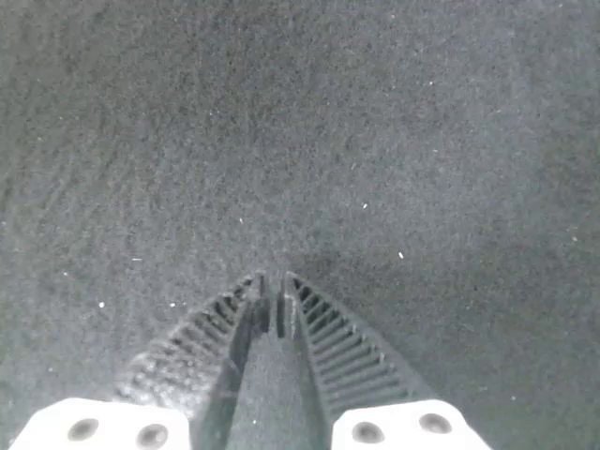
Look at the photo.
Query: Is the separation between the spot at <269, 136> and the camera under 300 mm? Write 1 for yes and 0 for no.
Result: 1
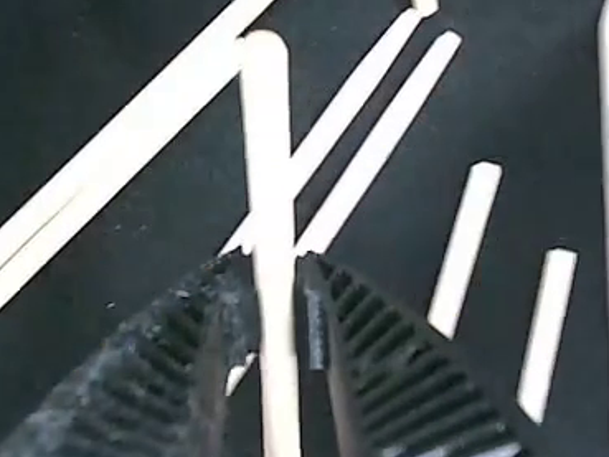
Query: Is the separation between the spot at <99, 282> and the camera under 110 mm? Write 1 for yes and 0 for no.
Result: 0
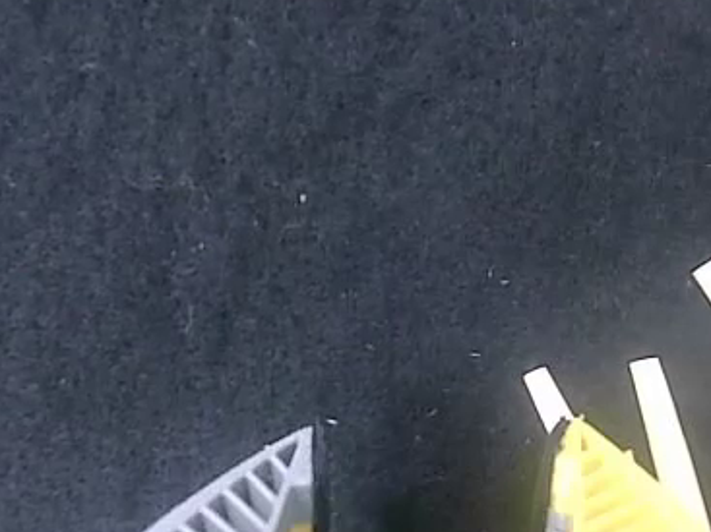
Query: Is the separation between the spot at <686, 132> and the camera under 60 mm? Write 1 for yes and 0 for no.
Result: 0
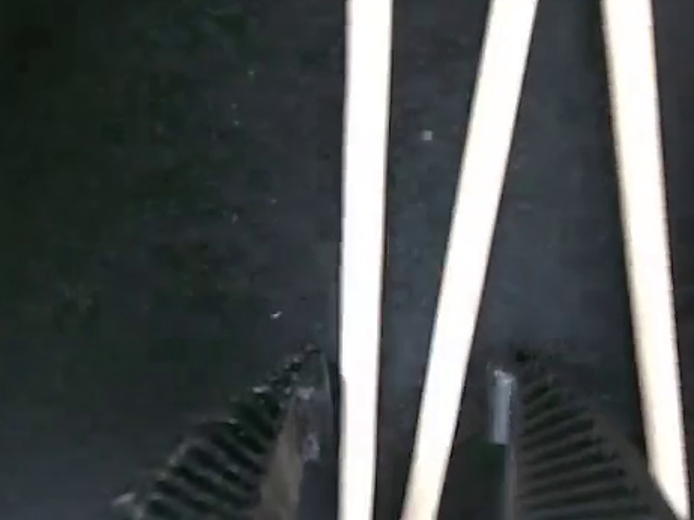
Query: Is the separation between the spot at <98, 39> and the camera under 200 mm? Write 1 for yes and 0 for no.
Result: 1
